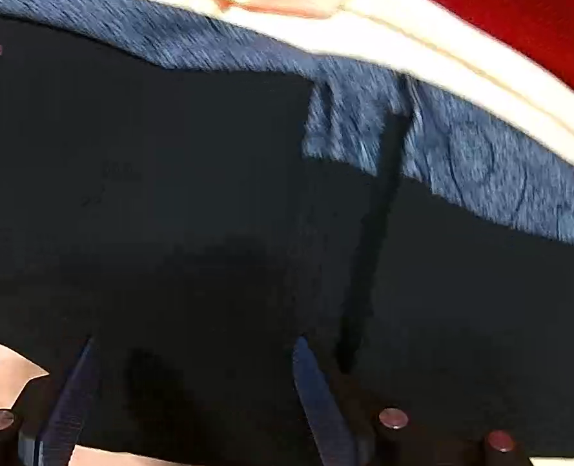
For this image, is the camera closer to the point at (7, 312) or not, when compared with the point at (80, 42)? Yes.
What is the depth value of the point at (212, 281)? About 158mm.
What depth does the camera see the point at (511, 353) at? About 180mm.
How far into the scene is the point at (471, 263), counting from the camera? About 181mm.
